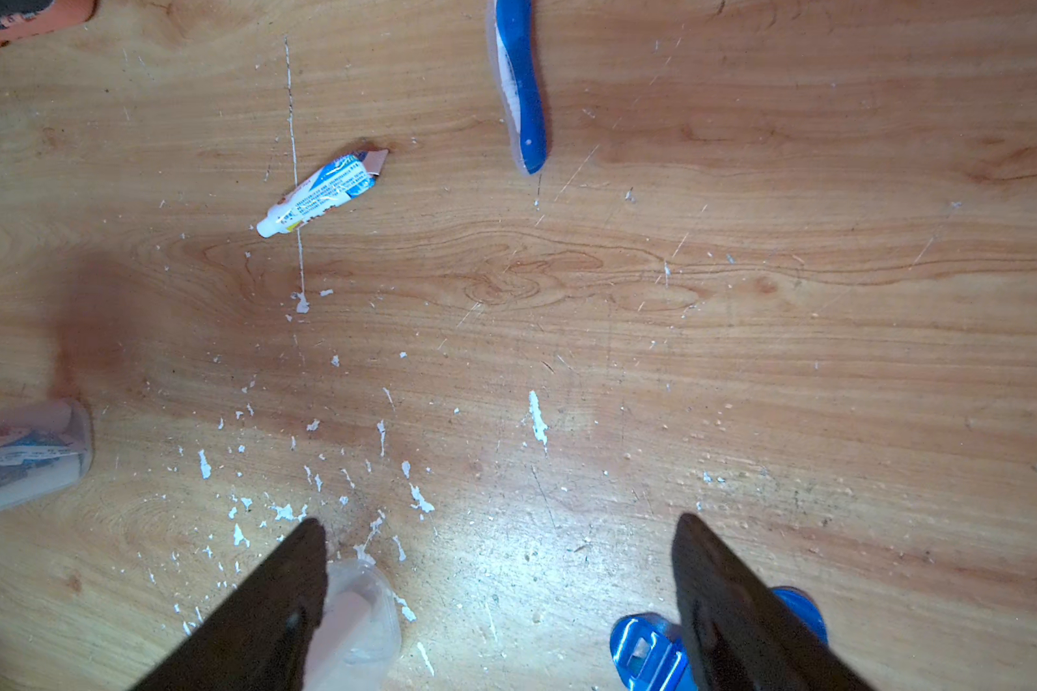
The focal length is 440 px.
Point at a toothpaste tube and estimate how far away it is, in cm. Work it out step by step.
Location: (343, 179)
Opposite edges: (256, 229), (386, 154)
Size in the image = √((386 - 256)² + (229 - 154)²) = 150 px
Actual size ≈ 10.0 cm
Distance from the camera = focal length × actual size / size in the image = 440 × 10.0 / 150 = 29.3 cm
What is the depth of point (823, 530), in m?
0.209
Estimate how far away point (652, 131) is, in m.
0.235
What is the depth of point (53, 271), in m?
0.374
